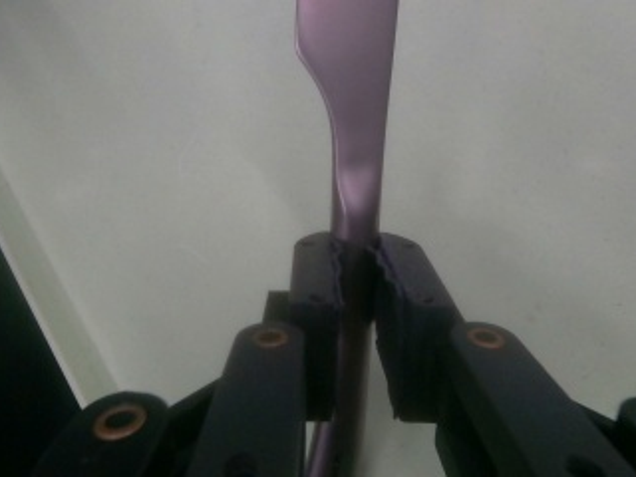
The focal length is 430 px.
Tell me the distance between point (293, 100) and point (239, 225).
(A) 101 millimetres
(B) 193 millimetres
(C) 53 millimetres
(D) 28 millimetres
(C) 53 millimetres
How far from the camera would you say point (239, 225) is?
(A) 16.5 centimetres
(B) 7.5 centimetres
(A) 16.5 centimetres
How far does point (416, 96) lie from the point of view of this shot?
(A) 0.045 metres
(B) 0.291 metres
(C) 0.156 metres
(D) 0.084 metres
(C) 0.156 metres
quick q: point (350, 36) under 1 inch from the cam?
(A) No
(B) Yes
(A) No
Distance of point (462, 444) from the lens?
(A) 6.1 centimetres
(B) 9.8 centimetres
(A) 6.1 centimetres
